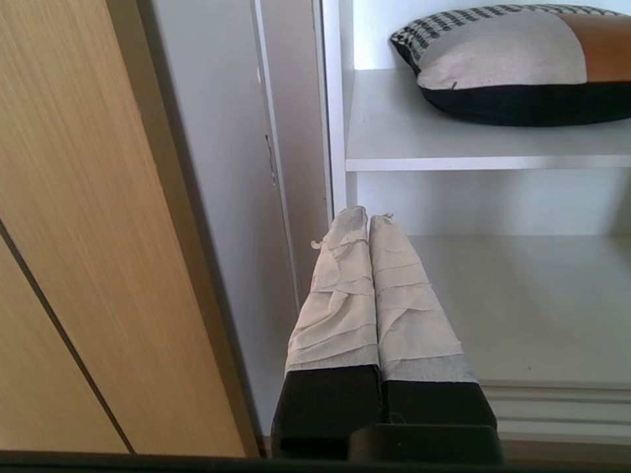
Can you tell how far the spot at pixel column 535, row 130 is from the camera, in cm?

51cm

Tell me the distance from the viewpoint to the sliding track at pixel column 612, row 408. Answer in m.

0.77m

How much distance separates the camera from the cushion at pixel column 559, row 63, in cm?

45cm

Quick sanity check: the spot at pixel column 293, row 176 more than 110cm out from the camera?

no

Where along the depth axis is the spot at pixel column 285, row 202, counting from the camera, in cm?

56cm

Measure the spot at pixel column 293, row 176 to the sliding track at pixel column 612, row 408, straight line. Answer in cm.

74cm

